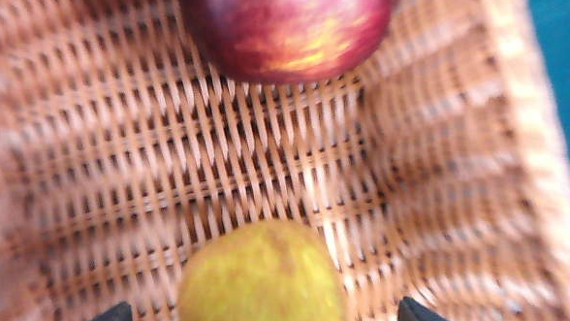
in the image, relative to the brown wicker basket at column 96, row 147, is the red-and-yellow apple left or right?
right
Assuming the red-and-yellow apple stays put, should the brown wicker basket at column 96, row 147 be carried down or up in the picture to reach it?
up
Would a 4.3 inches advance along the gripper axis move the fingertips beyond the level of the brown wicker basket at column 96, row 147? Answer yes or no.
Yes
